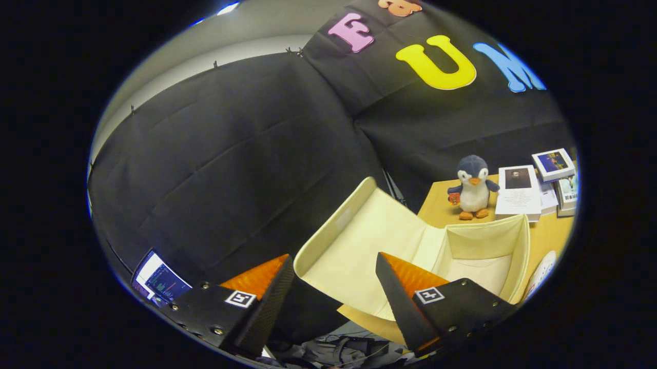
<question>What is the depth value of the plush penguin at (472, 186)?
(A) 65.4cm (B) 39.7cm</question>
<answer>B</answer>
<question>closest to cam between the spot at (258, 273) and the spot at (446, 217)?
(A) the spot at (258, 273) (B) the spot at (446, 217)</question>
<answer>A</answer>
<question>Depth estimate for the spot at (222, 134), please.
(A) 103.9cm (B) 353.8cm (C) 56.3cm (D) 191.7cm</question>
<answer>C</answer>
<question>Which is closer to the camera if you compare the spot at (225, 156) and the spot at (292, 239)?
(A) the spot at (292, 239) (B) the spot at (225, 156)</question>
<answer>B</answer>
